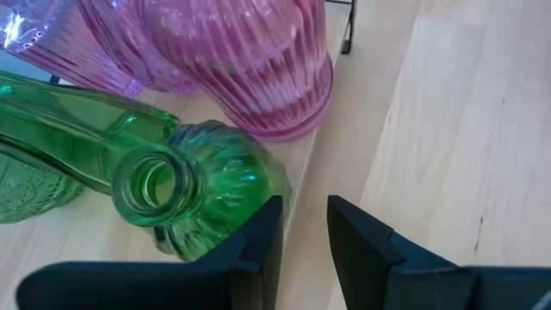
(1) Please tell me the depth of the point at [451, 189] as seen from the camera.
(A) 118 mm
(B) 447 mm
(C) 287 mm
(D) 184 mm
Solution: (D) 184 mm
(2) Please tell me the depth of the point at [252, 55] as seen from the camera.
(A) 856 mm
(B) 404 mm
(C) 191 mm
(D) 90 mm
Solution: (D) 90 mm
(3) Please tell me the depth of the point at [38, 191] as seen from the camera.
(A) 77 mm
(B) 149 mm
Solution: (B) 149 mm
(4) Please tell me the depth of the point at [95, 222] as seen from the camera.
(A) 192 mm
(B) 133 mm
Solution: (A) 192 mm
(5) Please tell me the depth of the point at [381, 156] as seen from the camera.
(A) 196 mm
(B) 42 mm
(C) 19 mm
(D) 91 mm
Solution: (A) 196 mm
(6) Please tell me the depth of the point at [87, 72] as seen from the camera.
(A) 71 mm
(B) 106 mm
(C) 158 mm
Solution: (C) 158 mm
(7) how far apart the point at [451, 189] and the point at [252, 55]
(A) 237 mm
(B) 164 mm
(C) 341 mm
(D) 114 mm
Solution: (B) 164 mm
(8) How far off is the point at [510, 243] from whoever took this picture?
(A) 85 mm
(B) 172 mm
Solution: (B) 172 mm
